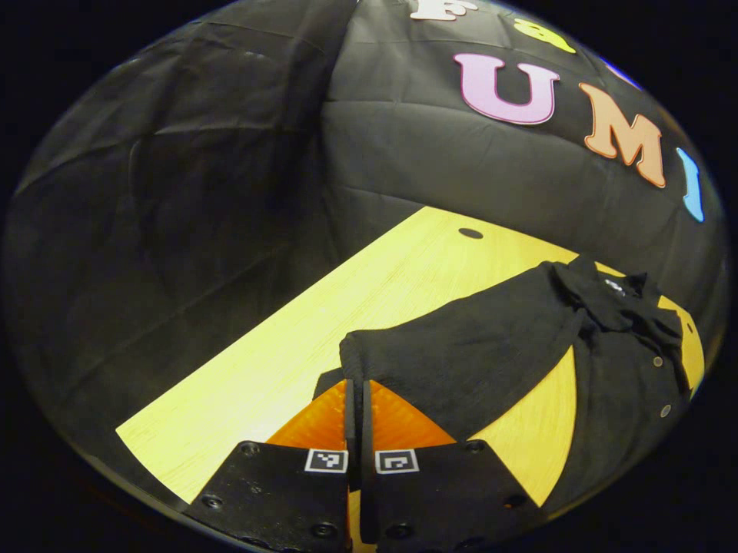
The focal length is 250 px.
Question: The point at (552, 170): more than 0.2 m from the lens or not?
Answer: yes

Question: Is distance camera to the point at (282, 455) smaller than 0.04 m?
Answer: no

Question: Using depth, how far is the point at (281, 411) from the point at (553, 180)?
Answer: approx 0.767 m

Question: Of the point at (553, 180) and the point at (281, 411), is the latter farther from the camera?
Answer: no

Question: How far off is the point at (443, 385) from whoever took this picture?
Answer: Its depth is about 0.150 m.

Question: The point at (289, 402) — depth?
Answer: The camera is 0.135 m from the point at (289, 402).

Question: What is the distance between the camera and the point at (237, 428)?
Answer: 0.107 m.

